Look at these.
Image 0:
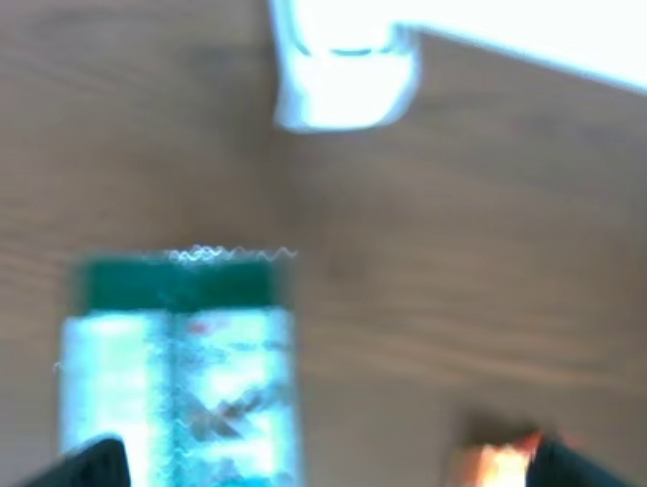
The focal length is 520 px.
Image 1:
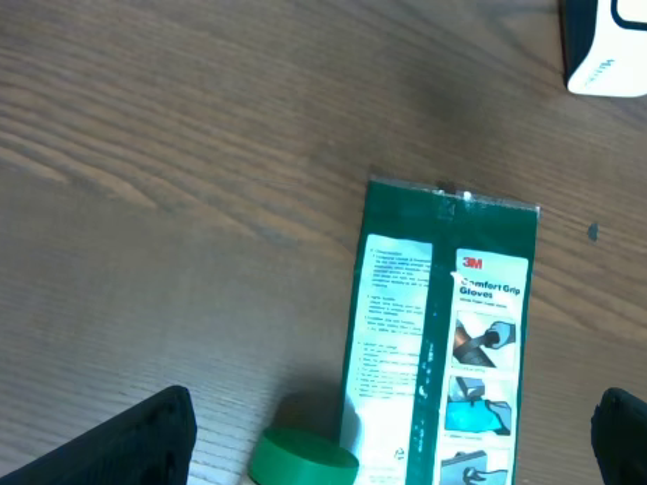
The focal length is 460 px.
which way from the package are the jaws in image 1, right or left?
left
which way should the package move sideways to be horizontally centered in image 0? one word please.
right
